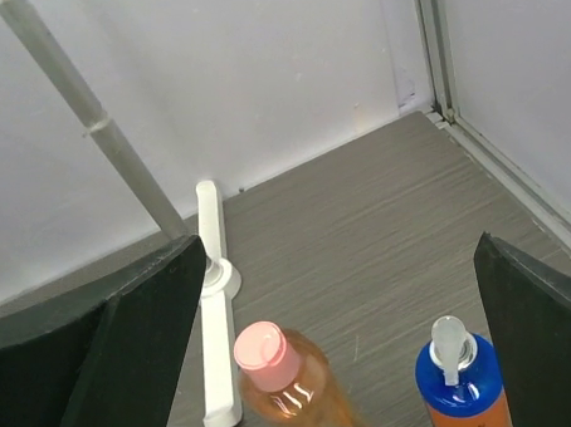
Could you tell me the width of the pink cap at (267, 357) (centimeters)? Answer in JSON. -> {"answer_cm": 2.8}
